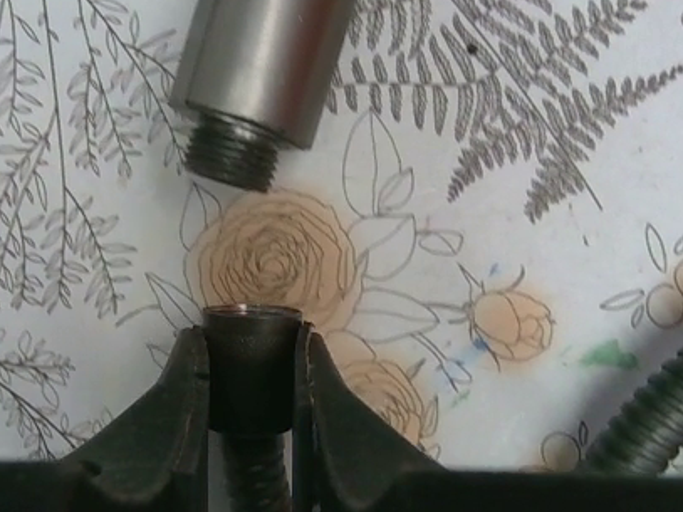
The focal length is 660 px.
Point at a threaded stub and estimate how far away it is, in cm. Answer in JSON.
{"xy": [232, 151], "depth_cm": 13.5}
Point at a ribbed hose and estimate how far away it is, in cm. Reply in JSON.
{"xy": [257, 484], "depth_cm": 13.7}
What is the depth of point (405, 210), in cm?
15.7
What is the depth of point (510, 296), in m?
0.154
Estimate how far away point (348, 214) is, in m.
0.158
